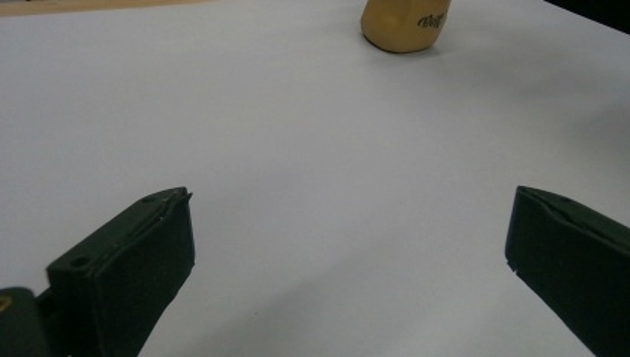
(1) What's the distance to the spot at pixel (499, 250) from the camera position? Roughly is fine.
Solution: Roughly 7 in from the viewpoint.
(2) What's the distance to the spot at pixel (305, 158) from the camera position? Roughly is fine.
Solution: Roughly 8 in from the viewpoint.
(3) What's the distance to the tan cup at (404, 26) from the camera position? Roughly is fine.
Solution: Roughly 12 in from the viewpoint.
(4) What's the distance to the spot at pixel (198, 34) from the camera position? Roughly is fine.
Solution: Roughly 12 in from the viewpoint.
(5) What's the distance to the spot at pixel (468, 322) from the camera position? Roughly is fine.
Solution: Roughly 6 in from the viewpoint.
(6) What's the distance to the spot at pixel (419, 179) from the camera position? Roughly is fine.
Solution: Roughly 8 in from the viewpoint.
